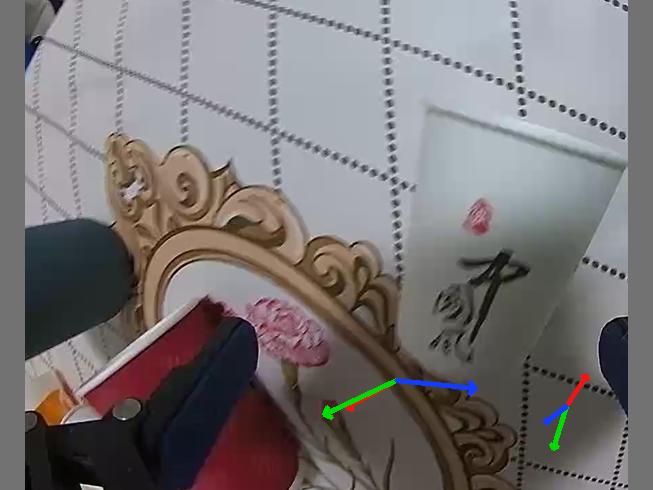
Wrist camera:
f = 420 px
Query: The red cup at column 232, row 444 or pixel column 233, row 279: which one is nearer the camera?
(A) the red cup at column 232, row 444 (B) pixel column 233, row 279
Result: A
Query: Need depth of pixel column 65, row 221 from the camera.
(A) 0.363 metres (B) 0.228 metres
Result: B
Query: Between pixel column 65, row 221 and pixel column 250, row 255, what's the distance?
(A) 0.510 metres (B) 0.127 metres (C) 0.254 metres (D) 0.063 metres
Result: B
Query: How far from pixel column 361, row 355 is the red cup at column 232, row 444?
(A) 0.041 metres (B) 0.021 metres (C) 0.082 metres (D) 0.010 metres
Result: C
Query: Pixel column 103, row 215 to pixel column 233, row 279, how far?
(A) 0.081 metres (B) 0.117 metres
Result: B
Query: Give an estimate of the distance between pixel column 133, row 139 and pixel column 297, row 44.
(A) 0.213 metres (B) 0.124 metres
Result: B
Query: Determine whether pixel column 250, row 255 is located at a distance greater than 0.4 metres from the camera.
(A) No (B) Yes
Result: A
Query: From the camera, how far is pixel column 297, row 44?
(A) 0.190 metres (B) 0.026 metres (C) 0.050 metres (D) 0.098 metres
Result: A
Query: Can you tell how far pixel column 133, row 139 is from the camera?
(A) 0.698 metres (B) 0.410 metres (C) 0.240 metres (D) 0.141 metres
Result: C
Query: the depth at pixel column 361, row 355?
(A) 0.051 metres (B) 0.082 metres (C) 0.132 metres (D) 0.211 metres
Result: D
